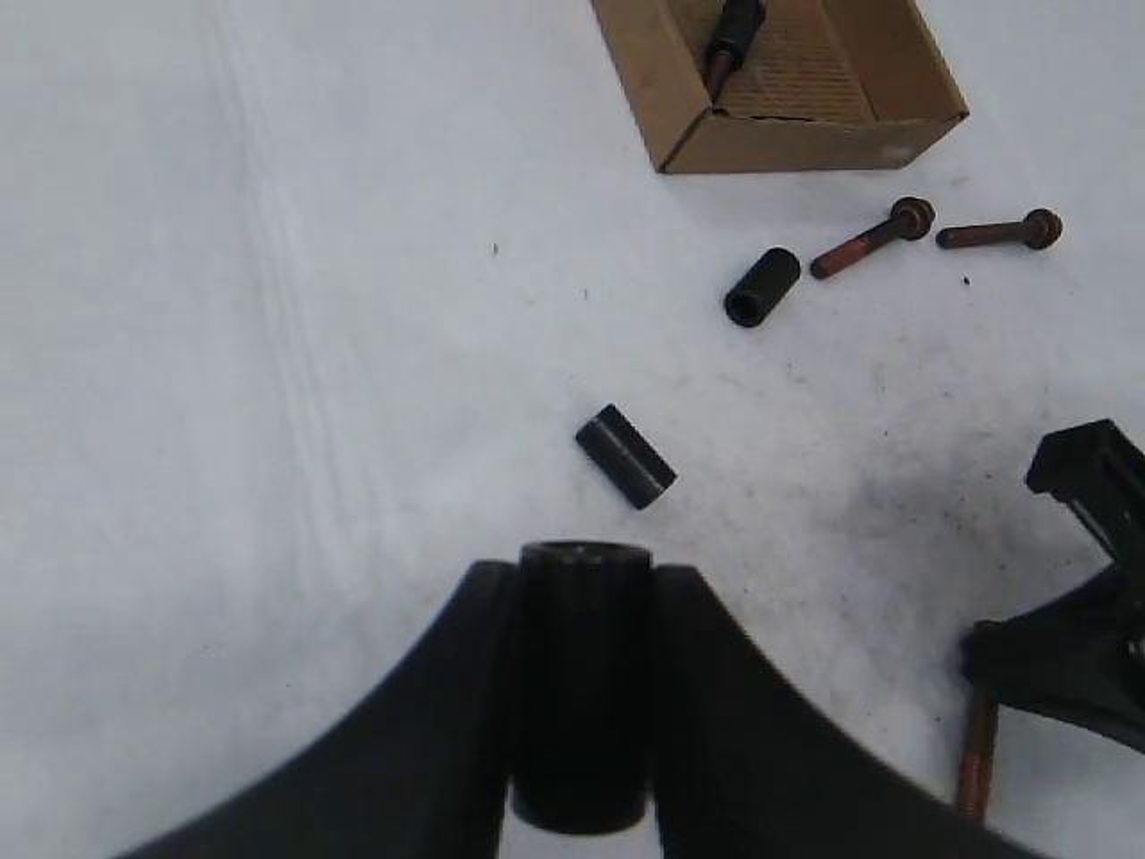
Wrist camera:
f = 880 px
the loose sleeve at column 628, row 457 est. width: 0.7 inches
farther target (the white cloth at column 269, row 450, the box at column 823, row 138): The box
camera range to the loose sleeve at column 628, row 457: 11.4 inches
the loose sleeve at column 628, row 457 overall length: 1.3 inches
d(the box at column 823, row 138, the loose sleeve at column 628, row 457): 7.2 inches
